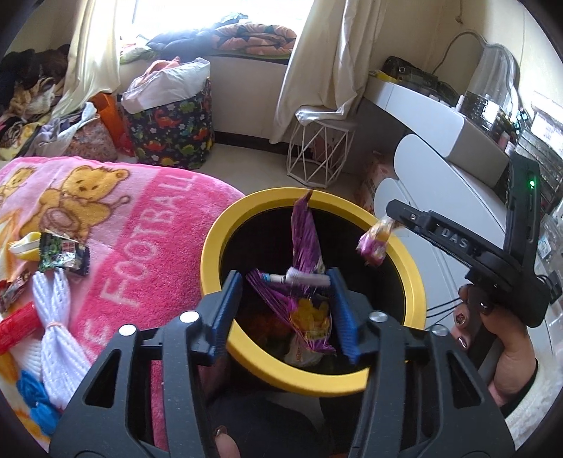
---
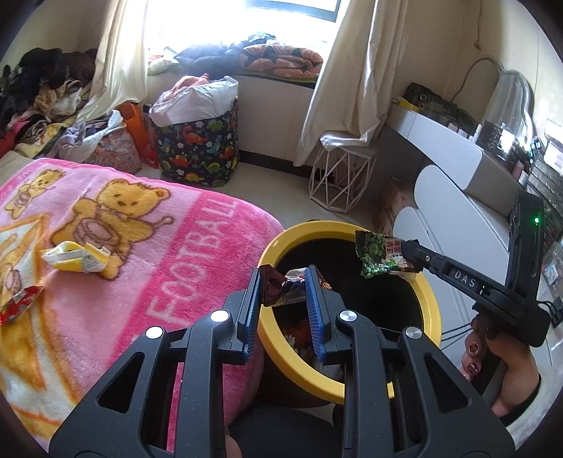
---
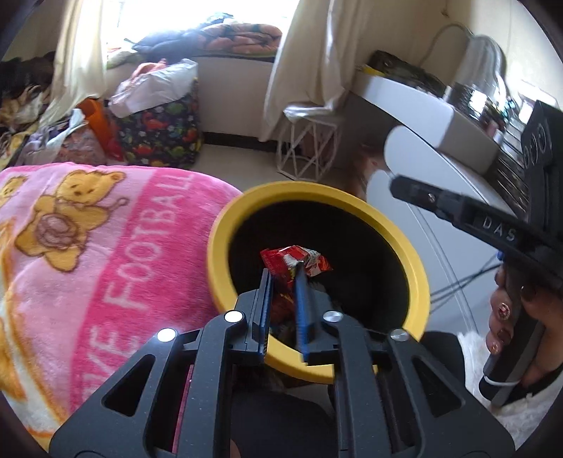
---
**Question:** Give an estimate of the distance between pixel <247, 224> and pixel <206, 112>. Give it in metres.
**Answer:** Roughly 1.317 metres.

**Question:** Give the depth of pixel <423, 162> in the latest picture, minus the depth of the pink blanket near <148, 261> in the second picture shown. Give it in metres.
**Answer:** 0.275 metres.

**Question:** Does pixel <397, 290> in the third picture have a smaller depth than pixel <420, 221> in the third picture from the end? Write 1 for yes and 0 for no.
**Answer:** 0

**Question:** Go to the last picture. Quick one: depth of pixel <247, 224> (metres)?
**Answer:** Roughly 0.267 metres.

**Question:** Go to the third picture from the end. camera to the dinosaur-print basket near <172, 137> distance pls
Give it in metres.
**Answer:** Roughly 0.969 metres.

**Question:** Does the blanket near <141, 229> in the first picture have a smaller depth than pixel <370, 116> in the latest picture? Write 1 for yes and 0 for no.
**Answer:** 1

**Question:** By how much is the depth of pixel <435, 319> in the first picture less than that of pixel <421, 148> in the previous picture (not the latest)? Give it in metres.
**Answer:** 0.314 metres.

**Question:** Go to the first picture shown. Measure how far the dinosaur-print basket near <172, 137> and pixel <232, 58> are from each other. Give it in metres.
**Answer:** Roughly 0.634 metres.

